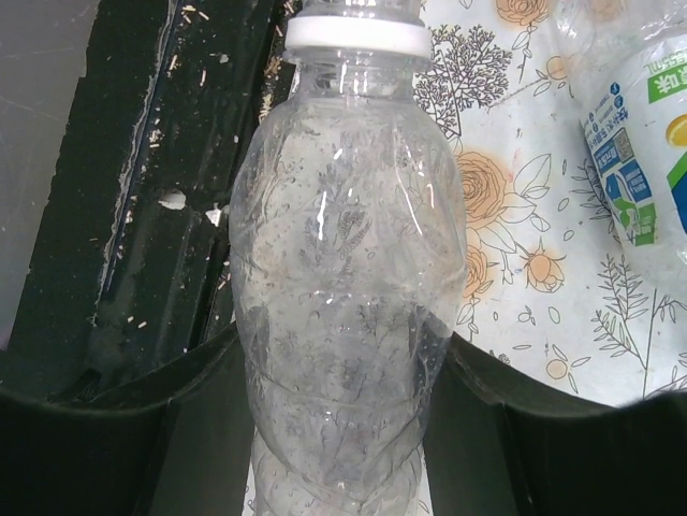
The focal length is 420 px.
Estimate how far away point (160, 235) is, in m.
0.250
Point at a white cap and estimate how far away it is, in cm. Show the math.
Location: (370, 34)
Edges: (288, 31), (431, 40)
Apparent span = √((431 - 288)² + (40 - 31)²) = 143 px
Real span ≈ 2.7 cm
Depth = focal length × real span / apparent span = 420 × 2.7 / 143 = 7.9 cm
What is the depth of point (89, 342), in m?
0.249
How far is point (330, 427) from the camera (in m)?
0.086
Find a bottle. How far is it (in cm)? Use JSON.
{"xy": [347, 210], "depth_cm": 7.7}
